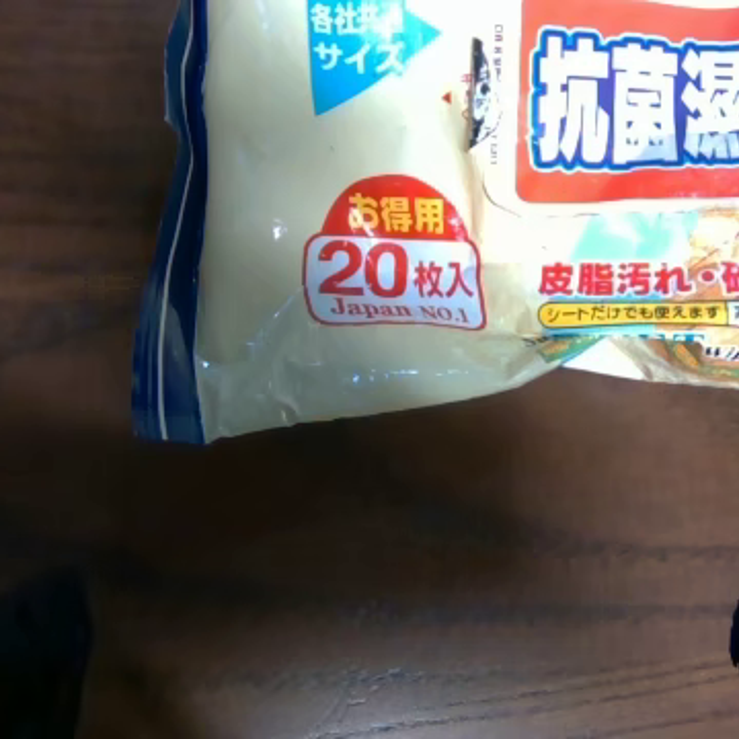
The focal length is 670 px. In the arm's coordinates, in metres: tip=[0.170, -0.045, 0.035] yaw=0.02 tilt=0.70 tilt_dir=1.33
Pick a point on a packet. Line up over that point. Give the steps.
Packet: at (674, 191)
Where the gripper would land: (352, 577)
Offset right in the image ~ 0.057 m
Offset up in the image ~ 0.076 m
Image right, in the arm's axes = (cos(yaw), sin(yaw)) = (cos(0.02), sin(0.02)) = (1.000, 0.020)
Image up, in the arm's axes = (-sin(yaw), cos(yaw)) = (-0.020, 1.000)
Move = offset right * image right + offset up * image up = 0.057 * (1.000, 0.020) + 0.076 * (-0.020, 1.000) = (0.055, 0.077) m
New position = tip + move = (0.170, -0.045) + (0.055, 0.077) = (0.225, 0.032) m
Length of the move = sqrt(0.055**2 + 0.077**2) = 0.095 m
Lined up already (within 0.02 m)? 0.095 >= 0.02, so no
